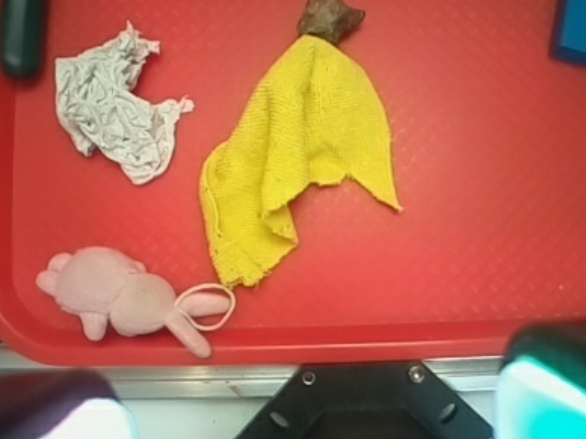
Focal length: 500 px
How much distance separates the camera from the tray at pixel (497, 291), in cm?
About 28.8 cm
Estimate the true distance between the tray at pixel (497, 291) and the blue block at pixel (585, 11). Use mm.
About 182 mm
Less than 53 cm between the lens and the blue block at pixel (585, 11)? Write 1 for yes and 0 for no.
1
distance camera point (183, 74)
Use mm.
About 307 mm
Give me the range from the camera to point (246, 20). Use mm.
About 309 mm
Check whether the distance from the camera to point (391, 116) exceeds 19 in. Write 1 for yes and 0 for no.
0
